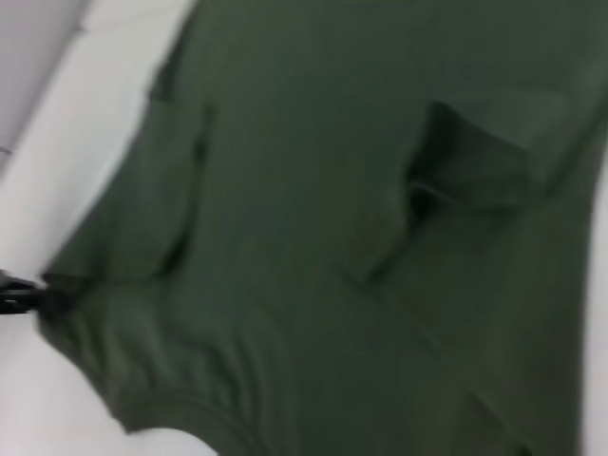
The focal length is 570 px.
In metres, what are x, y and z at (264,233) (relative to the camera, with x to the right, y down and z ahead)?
(-0.034, 0.003, 0.425)

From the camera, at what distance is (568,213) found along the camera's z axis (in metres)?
0.285

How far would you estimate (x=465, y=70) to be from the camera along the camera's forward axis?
36.6 centimetres

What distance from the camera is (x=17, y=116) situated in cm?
85.4

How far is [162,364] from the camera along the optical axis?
1.423 feet

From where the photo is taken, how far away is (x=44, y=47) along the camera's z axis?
872 millimetres

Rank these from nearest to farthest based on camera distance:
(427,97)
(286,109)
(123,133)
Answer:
(427,97) < (286,109) < (123,133)

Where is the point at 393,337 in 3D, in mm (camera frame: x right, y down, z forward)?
(47, 61, 322)

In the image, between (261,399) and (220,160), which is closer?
(261,399)

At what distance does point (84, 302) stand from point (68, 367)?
0.060 metres

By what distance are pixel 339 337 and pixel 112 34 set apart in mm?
614

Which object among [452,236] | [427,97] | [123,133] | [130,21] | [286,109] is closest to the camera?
[452,236]

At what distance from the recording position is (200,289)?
0.443m

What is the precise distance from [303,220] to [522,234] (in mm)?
157

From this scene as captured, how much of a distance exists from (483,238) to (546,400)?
0.287 feet

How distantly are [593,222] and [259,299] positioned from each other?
0.708 ft

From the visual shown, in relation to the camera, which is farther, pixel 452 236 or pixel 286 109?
pixel 286 109

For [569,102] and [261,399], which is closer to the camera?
[569,102]

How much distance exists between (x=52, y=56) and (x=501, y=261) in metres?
0.811

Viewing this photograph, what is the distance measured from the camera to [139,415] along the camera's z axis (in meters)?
0.430

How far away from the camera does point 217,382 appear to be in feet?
1.289

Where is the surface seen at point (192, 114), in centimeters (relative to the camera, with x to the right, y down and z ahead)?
(-11.2, -11.0, 55.3)

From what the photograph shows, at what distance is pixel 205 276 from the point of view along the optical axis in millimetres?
445
